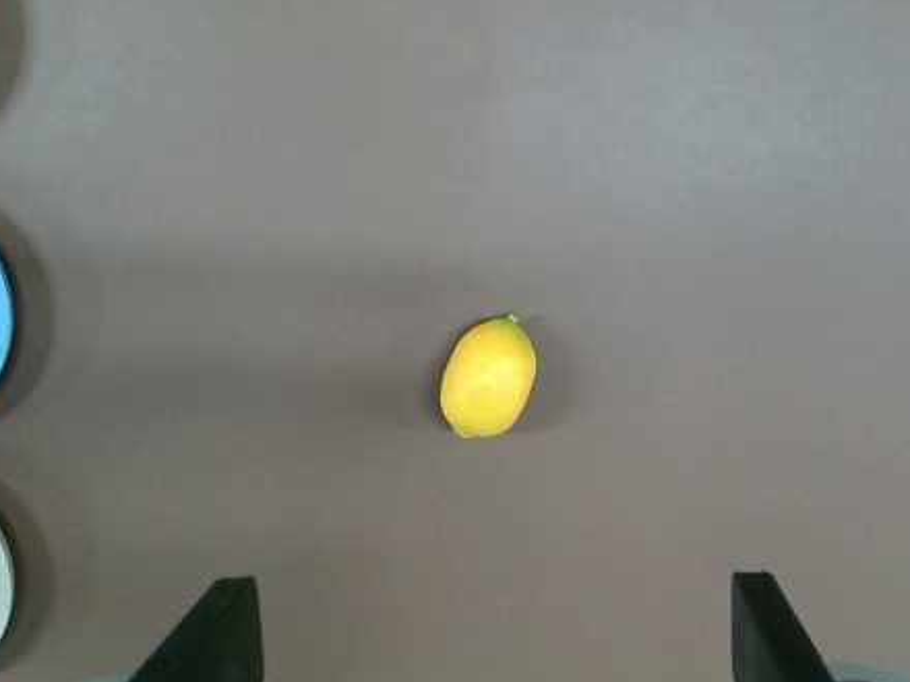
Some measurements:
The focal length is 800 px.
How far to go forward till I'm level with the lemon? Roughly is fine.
about 15 in
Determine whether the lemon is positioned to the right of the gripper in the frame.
no
